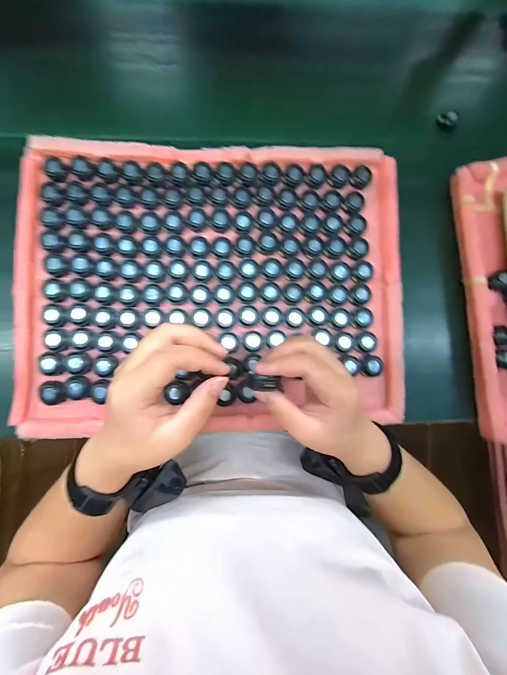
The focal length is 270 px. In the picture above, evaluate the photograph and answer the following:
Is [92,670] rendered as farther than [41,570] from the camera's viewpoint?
No

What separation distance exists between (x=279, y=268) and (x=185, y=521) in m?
0.298

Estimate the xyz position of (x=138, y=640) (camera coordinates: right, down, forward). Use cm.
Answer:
(-7.4, 19.5, 17.4)

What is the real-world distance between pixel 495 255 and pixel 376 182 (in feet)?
0.612

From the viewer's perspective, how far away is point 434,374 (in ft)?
1.368

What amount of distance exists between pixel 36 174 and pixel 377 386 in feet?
1.722

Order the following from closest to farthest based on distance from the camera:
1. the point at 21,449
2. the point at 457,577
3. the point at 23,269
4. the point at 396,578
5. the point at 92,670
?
1. the point at 92,670
2. the point at 396,578
3. the point at 457,577
4. the point at 23,269
5. the point at 21,449

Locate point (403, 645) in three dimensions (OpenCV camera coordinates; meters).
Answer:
(0.094, 0.194, 0.170)

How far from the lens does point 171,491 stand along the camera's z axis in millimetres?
243

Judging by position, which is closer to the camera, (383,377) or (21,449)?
(383,377)

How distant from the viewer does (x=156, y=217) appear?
0.355m

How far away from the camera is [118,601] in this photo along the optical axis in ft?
0.628

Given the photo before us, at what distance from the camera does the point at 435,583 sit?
0.258 metres

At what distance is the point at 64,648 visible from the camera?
6.59 inches

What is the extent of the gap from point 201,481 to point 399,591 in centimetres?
22.5

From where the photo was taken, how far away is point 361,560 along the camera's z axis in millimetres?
219

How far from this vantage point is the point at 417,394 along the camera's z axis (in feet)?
1.443

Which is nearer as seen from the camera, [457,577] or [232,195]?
[457,577]

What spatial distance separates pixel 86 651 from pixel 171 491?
0.324 feet

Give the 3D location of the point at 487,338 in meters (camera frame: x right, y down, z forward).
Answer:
(0.311, 0.002, 0.358)

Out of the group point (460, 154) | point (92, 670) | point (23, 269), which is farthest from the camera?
point (460, 154)

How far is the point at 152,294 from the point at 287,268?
177 millimetres

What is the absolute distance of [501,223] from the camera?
0.372 metres
